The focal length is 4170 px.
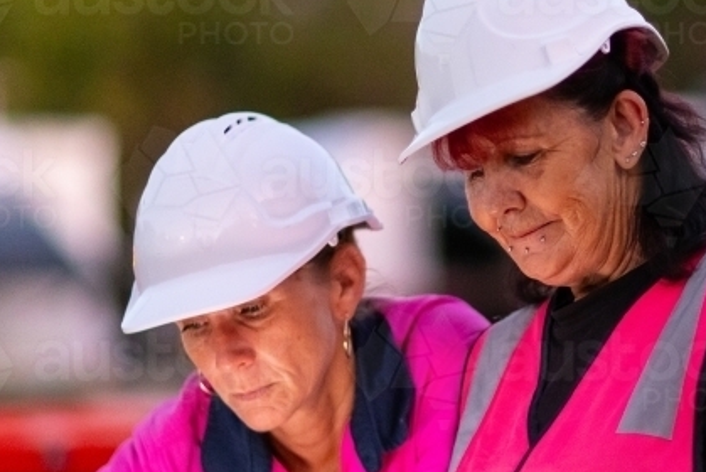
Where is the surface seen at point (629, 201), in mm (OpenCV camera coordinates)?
(376, -47, 5661)

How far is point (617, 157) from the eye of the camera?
18.7 ft

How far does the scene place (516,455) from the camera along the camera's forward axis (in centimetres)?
552

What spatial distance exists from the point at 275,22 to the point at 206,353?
222 ft

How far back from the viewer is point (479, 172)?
5709mm

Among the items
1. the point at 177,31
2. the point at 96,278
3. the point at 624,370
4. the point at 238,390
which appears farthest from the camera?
the point at 177,31

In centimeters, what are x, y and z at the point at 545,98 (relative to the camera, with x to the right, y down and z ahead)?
(26, -18, 559)

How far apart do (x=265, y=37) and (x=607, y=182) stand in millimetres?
69894

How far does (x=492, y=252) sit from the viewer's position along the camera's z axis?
4135 centimetres

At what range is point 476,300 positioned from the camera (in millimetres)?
40670

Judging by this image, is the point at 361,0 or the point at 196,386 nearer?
the point at 196,386

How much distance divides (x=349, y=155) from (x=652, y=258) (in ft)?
133

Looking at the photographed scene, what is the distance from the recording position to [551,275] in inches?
223

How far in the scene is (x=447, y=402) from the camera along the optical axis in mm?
6607

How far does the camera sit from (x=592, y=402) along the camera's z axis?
530 centimetres

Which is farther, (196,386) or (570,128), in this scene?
(196,386)

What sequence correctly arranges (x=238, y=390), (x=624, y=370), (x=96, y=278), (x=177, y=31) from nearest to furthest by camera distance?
(x=624, y=370)
(x=238, y=390)
(x=96, y=278)
(x=177, y=31)

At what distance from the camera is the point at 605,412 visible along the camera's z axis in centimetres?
524

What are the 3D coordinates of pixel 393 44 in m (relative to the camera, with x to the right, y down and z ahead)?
(0.73, -3.45, 75.31)

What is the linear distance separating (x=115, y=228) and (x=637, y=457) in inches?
1738

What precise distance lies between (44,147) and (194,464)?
36.4 metres

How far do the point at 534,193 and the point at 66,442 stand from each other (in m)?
6.54

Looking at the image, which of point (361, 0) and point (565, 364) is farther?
point (361, 0)
